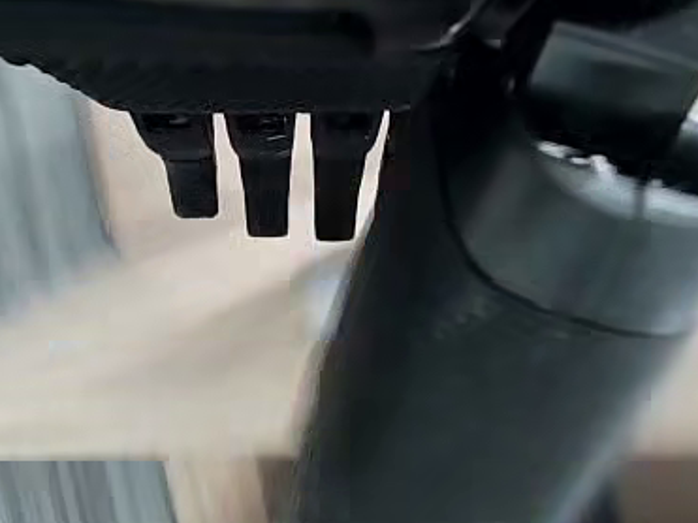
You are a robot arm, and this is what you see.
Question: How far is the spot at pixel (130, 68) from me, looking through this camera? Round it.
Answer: 7 centimeters

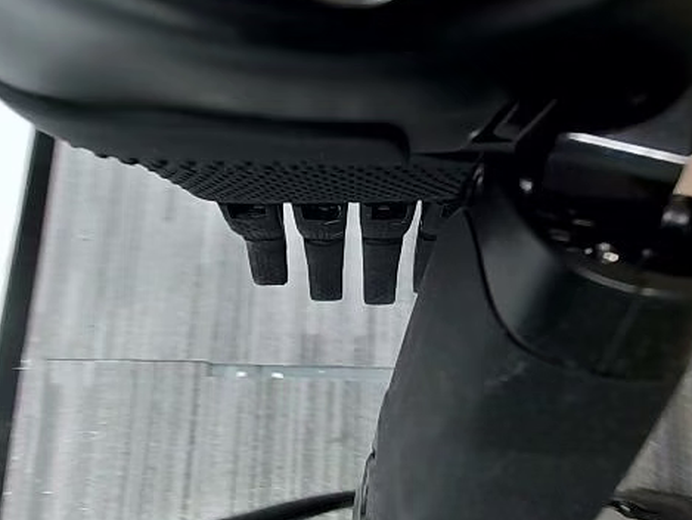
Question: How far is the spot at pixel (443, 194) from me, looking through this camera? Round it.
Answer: 9 centimeters

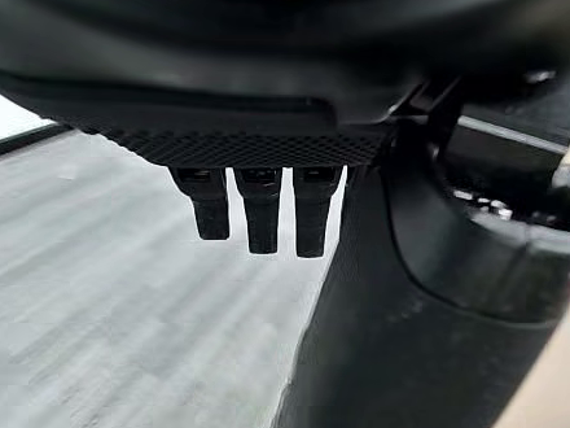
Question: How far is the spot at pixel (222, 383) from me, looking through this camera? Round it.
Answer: 68 centimeters

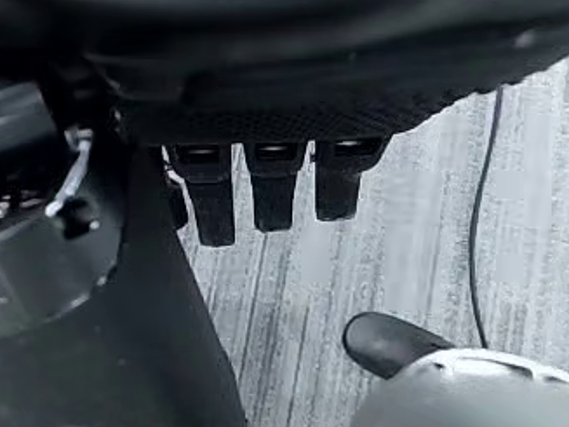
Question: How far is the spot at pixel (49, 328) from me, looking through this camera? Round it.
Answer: 7 centimeters

